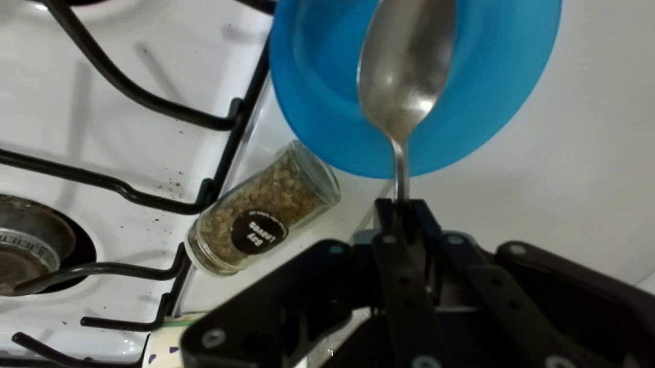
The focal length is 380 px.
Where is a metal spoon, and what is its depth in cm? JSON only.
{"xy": [406, 55], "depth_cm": 14.9}
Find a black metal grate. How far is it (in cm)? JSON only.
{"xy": [233, 123], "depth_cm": 18.6}
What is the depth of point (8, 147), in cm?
22.2
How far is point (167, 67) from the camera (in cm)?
21.0
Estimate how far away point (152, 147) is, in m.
0.24
